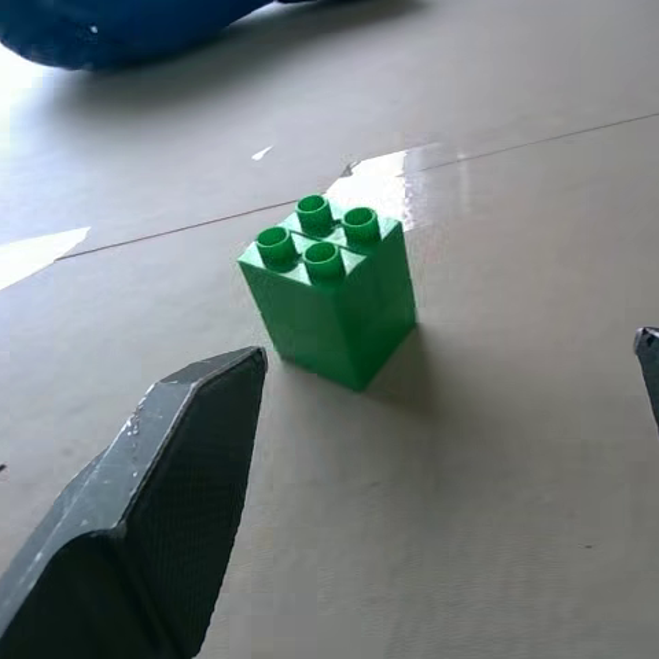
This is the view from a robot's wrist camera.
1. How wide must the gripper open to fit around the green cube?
5.5 cm
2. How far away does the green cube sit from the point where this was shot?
14.1 cm
